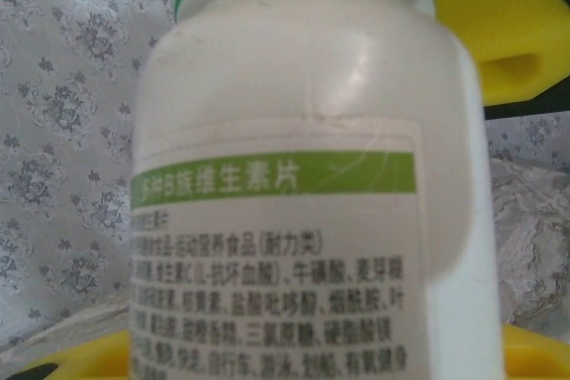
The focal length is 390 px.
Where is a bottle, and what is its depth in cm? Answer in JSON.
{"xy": [315, 275], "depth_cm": 4.3}
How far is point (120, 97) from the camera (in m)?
0.458
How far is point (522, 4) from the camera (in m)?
0.070
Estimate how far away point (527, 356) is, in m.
0.066
